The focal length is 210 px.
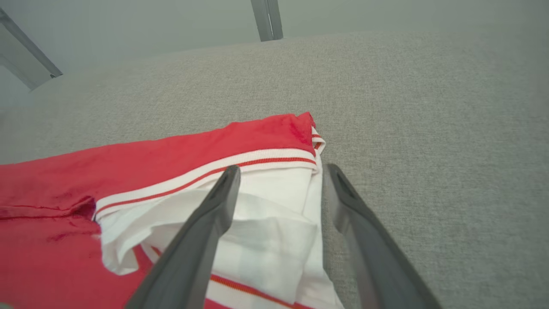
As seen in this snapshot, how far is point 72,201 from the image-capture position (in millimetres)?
178

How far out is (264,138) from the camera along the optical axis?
163 mm

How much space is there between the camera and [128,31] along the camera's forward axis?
71.6 centimetres

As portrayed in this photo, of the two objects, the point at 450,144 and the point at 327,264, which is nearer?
the point at 327,264

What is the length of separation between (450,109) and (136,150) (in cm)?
29.3

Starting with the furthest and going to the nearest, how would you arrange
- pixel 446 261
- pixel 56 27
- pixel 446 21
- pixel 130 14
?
pixel 56 27 → pixel 130 14 → pixel 446 21 → pixel 446 261

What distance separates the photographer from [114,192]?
0.160 metres

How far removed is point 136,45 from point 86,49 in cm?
25.3

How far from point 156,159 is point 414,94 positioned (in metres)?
0.250

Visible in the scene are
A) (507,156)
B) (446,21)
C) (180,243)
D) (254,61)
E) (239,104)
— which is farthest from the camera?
(446,21)

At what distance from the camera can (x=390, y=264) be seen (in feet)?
0.199

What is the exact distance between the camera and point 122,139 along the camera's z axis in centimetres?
24.1

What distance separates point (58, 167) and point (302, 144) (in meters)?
0.233

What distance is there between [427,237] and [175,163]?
0.619 ft

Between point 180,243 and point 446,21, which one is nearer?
point 180,243

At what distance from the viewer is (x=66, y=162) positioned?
7.86 inches

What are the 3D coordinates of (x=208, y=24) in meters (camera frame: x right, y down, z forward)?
(-0.204, -0.398, 0.649)

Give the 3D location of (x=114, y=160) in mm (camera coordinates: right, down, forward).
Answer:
(-153, 7, 200)

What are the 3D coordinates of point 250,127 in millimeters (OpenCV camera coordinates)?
(-20, -21, 177)

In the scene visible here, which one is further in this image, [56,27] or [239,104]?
[56,27]

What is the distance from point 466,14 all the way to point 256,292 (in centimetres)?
74.8

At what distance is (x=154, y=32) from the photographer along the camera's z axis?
0.703 metres

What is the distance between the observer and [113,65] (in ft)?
1.400
